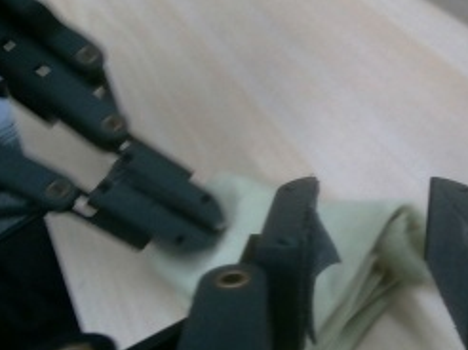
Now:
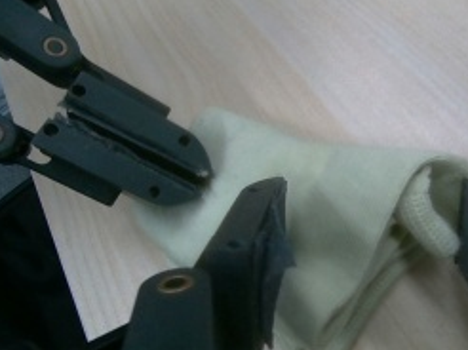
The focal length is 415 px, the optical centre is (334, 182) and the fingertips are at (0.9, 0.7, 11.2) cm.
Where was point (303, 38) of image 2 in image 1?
[298, 116]
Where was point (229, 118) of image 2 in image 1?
[239, 180]
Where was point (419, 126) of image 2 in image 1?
[393, 191]
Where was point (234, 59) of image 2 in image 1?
[239, 131]
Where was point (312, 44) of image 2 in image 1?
[306, 121]
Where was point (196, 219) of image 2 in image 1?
[212, 262]
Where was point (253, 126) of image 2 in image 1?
[259, 186]
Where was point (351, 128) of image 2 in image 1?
[338, 191]
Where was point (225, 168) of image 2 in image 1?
[236, 221]
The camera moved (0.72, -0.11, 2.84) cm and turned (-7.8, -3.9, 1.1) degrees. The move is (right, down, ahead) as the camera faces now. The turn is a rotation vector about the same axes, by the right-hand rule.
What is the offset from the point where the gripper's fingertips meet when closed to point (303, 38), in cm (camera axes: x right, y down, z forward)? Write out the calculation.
In image 1: (298, 116)
Lens distortion: small
With the camera's turn undone = (298, 116) rotated by (7.8, 3.9, -1.1) degrees = (324, 57)
Disparity in x = 324 - 303 = 21 px
Pixels from centre = 324 - 334 = -10 px
Depth = (focal length * move right - pixels from centre * move ahead) / disparity = (415 * 0.72 - (-10) * 2.84) / 21 = (298.8 - (-28.4)) / 21 = 327.2 / 21 = 15.6 cm
Right of the camera = (x - centre x) * depth / focal length = (303 - 334) * 15.6 / 415 = -1.2 cm
Down from the camera = (y - centre y) * depth / focal length = (38 - 182) * 15.6 / 415 = -5.4 cm
From the fingertips = (right, down, depth) - fingertips = (-1.2, -5.4, 15.6) - (0.9, 0.7, 11.2) = (-2.1, -6.1, 4.4) cm
If I closed now, would that point be between the fingertips? no
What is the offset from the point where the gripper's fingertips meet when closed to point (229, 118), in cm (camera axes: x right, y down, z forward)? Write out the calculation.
In image 1: (239, 180)
Lens distortion: small
With the camera's turn undone = (239, 180) rotated by (7.8, 3.9, -1.1) degrees = (267, 125)
Disparity in x = 267 - 229 = 38 px
Pixels from centre = 267 - 334 = -67 px
Depth = (focal length * move right - pixels from centre * move ahead) / disparity = (415 * 0.72 - (-67) * 2.84) / 38 = (298.8 - (-190.28)) / 38 = 489.08 / 38 = 12.9 cm
Right of the camera = (x - centre x) * depth / focal length = (229 - 334) * 12.9 / 415 = -3.3 cm
Down from the camera = (y - centre y) * depth / focal length = (118 - 182) * 12.9 / 415 = -2.0 cm
From the fingertips = (right, down, depth) - fingertips = (-3.3, -2.0, 12.9) - (0.9, 0.7, 11.2) = (-4.2, -2.7, 1.7) cm
If I closed now, would that point be between the fingertips? no
